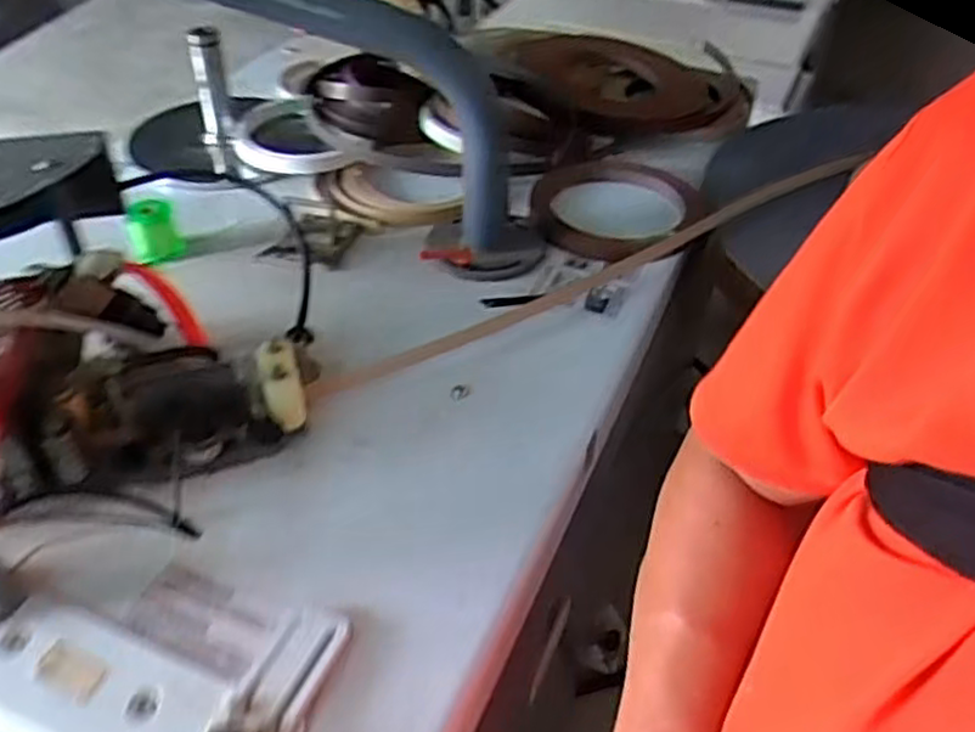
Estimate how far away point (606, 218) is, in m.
1.16
